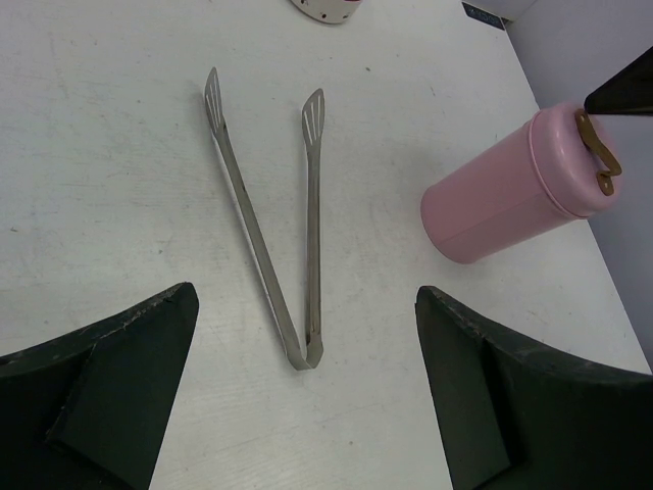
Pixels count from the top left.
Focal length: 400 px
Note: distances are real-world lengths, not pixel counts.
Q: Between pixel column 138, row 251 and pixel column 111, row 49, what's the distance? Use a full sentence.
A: In the real scene, pixel column 138, row 251 and pixel column 111, row 49 are separated by 19.0 cm, point to point.
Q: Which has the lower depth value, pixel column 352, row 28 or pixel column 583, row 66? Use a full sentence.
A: Comparing pixel column 352, row 28 and pixel column 583, row 66, the smaller distance from the camera belongs to pixel column 352, row 28.
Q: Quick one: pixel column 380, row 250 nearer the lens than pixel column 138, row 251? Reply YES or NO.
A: NO
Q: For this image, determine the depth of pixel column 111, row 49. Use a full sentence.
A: The estimated depth of pixel column 111, row 49 from the camera is 35.0 cm.
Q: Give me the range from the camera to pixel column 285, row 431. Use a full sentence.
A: Seen from the camera, pixel column 285, row 431 lies at a depth of 31.0 cm.
